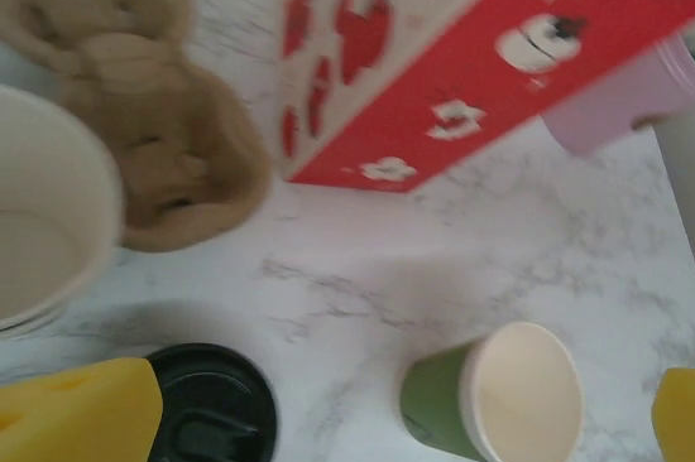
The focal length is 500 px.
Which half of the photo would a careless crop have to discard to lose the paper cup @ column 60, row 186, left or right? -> Left.
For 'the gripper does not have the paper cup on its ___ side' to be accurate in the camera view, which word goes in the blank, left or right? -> Right.
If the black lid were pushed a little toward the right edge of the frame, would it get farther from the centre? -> No.
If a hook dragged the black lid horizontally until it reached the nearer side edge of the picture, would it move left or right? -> Left.
